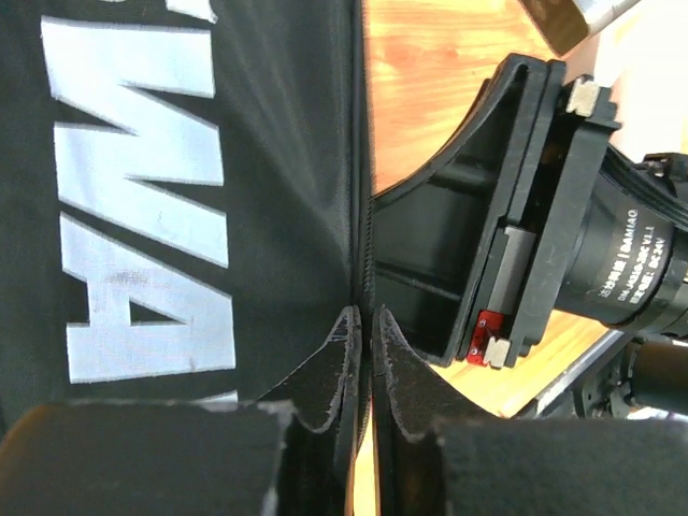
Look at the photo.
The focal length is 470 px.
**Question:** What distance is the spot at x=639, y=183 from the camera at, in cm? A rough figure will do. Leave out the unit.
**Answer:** 14

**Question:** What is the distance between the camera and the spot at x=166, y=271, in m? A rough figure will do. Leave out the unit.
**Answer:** 0.18

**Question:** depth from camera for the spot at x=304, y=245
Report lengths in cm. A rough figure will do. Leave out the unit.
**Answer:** 18

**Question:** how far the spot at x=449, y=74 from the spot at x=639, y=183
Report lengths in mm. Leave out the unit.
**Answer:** 181

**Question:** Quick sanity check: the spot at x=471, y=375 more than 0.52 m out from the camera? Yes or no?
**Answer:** no

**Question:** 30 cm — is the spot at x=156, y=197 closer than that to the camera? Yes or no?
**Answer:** yes

